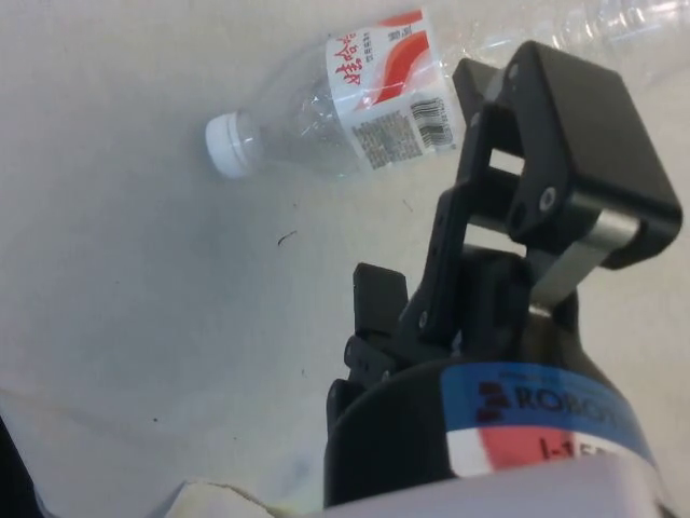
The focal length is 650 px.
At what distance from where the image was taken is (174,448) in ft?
1.795

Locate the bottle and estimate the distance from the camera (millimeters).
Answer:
(356, 109), 287 millimeters

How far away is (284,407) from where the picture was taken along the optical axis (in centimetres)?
51.5

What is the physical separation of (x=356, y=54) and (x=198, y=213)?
6.04 inches

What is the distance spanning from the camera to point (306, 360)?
481 millimetres

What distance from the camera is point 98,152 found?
370 millimetres

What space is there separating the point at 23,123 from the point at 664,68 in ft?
1.045

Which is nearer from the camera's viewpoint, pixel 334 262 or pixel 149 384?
pixel 334 262

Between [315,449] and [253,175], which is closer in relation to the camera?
[253,175]

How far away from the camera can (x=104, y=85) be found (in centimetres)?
34.4

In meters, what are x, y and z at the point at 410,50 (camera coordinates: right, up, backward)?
(0.027, 0.094, -0.281)

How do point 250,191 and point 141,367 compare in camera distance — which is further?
point 141,367

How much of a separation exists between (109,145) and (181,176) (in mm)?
42

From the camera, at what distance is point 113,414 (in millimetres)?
519

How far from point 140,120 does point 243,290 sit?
0.429 feet

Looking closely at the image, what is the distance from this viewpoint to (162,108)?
0.353 metres

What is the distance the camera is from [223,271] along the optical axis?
1.397ft

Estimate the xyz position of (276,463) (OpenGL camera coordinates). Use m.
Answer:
(-0.060, -0.164, -0.560)
